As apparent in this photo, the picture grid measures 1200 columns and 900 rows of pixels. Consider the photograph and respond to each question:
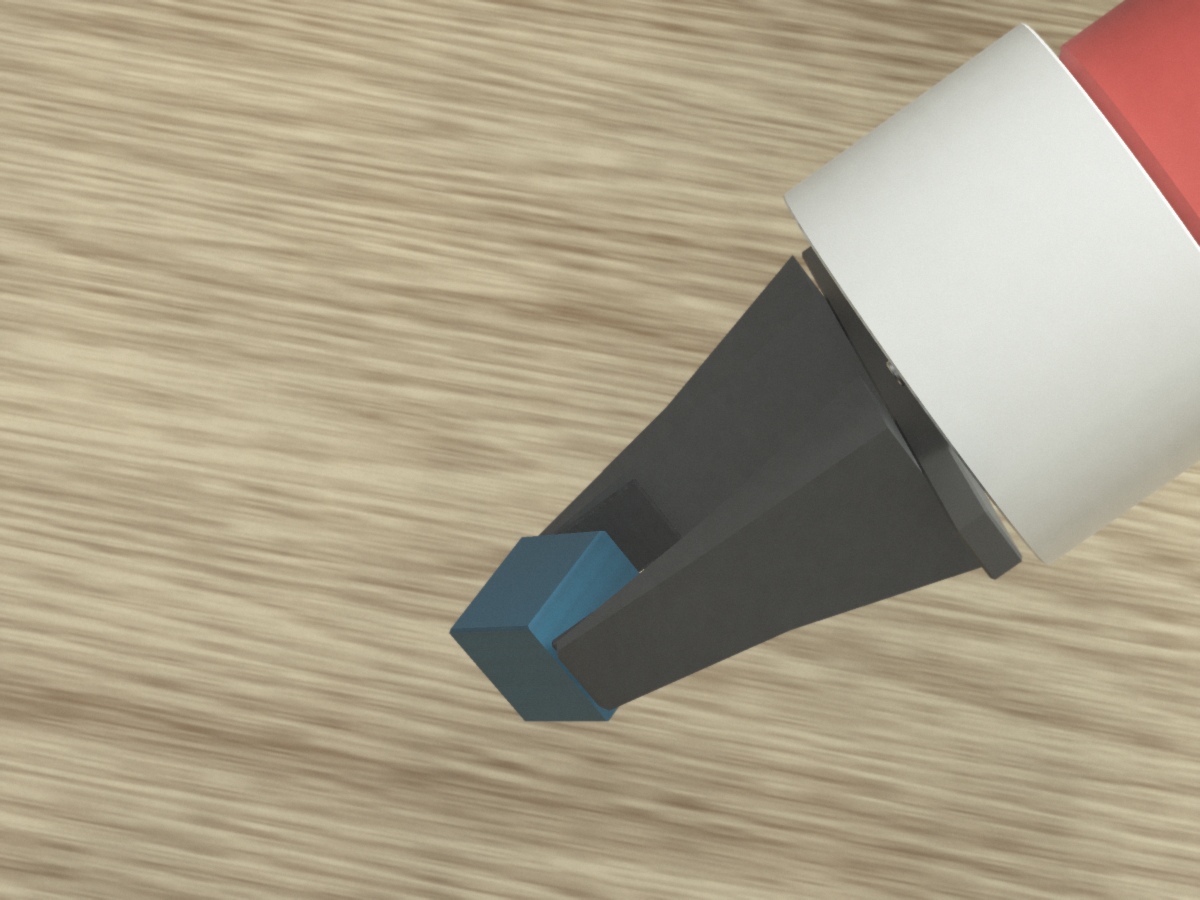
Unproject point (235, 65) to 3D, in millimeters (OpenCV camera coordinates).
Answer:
(-100, -106, 838)

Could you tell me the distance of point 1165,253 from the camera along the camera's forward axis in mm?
479

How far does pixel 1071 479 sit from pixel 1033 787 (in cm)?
25.3

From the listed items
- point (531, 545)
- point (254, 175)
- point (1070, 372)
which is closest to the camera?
point (1070, 372)

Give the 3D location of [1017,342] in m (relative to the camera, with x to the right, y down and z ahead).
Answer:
(0.066, -0.017, 0.483)

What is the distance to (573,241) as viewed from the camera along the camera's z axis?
0.812 metres

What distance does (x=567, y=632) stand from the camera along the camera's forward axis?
1.688ft

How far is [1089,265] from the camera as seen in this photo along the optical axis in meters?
0.481

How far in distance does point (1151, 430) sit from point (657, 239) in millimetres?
333

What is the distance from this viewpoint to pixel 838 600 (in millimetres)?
501

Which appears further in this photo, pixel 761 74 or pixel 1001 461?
pixel 761 74

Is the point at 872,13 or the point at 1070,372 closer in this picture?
the point at 1070,372

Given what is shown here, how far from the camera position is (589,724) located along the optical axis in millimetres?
738

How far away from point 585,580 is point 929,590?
253 millimetres

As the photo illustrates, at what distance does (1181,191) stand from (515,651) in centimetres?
13.7

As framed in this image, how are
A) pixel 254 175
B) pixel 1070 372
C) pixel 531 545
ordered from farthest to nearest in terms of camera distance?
pixel 254 175
pixel 531 545
pixel 1070 372

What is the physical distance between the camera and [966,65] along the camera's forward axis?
51.3cm

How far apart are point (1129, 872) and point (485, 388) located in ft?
0.669

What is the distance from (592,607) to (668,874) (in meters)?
0.209

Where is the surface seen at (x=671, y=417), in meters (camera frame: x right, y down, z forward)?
(0.013, -0.006, 0.547)

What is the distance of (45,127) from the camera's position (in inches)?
32.49

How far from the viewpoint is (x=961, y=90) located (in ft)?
1.649

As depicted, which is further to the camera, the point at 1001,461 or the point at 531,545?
the point at 531,545
